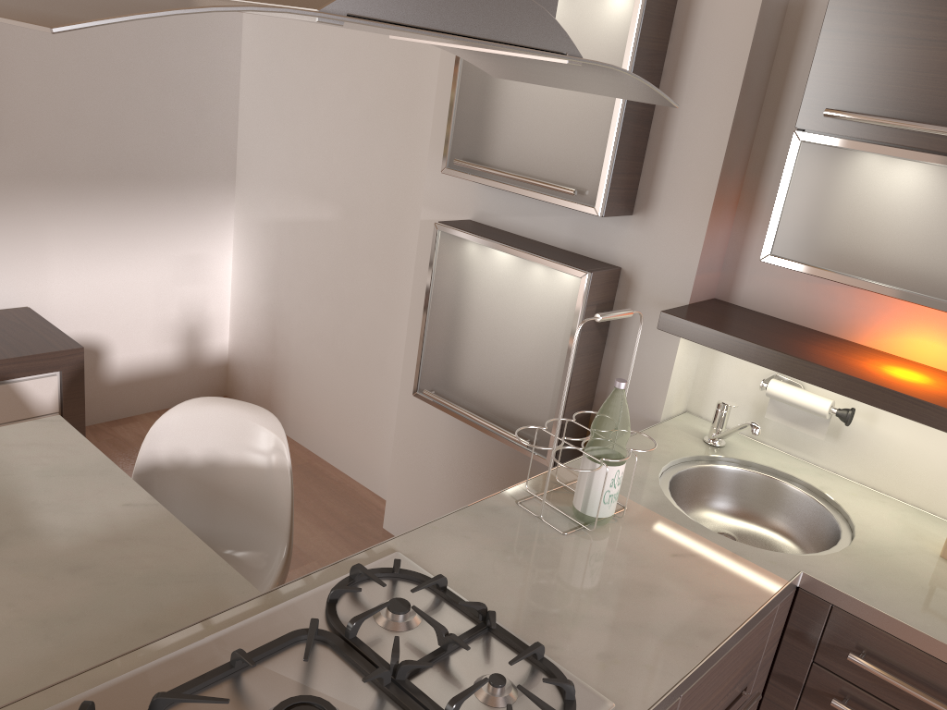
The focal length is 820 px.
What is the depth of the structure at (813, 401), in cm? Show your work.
Edge pixels: (762, 380), (853, 416)
True size ~ 25.6 cm
Apparent size = sqrt((853 - 762)**2 + (416 - 380)**2) = 98 px
Depth = focal length * true size / apparent size = 820 * 25.6 / 98 = 214.2 cm
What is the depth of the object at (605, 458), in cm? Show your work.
Edge pixels: (621, 379), (589, 522)
True size ~ 30.6 cm
Apparent size = sqrt((621 - 589)**2 + (522 - 379)**2) = 147 px
Depth = focal length * true size / apparent size = 820 * 30.6 / 147 = 170.7 cm
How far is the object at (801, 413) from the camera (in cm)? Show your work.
Edge pixels: (765, 391), (831, 417)
True size ~ 18.5 cm
Apparent size = sqrt((831 - 765)**2 + (417 - 391)**2) = 71 px
Depth = focal length * true size / apparent size = 820 * 18.5 / 71 = 213.7 cm
